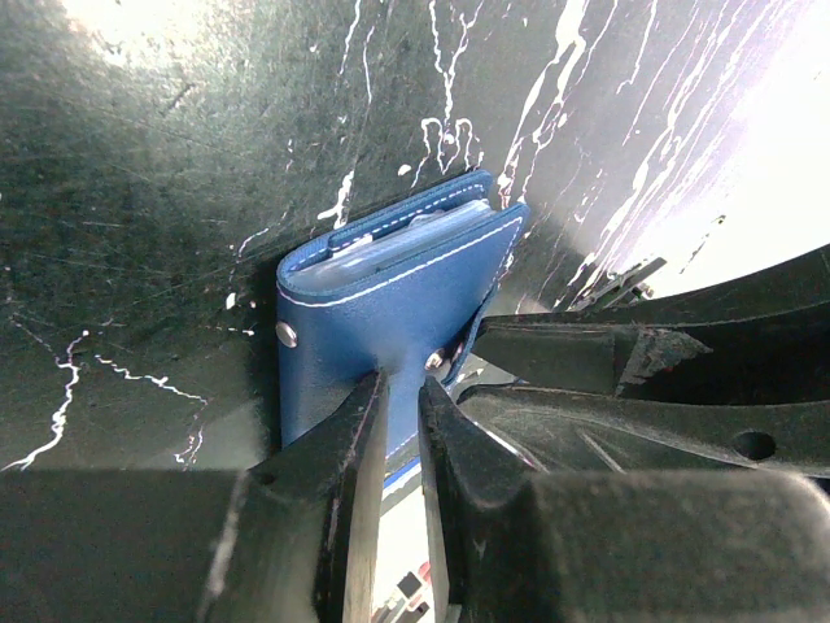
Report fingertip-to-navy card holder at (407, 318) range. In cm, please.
2.4 cm
